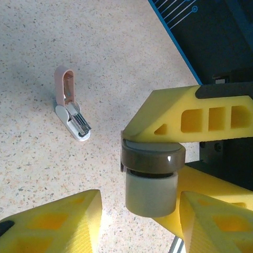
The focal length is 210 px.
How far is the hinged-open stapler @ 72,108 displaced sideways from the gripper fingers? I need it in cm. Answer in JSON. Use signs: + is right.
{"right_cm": -10.2}
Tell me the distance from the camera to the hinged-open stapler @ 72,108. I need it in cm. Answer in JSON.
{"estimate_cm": 30.1}
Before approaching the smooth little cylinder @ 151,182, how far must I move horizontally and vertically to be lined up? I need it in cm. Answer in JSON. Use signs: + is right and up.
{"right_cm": 0.4, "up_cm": 1.5}
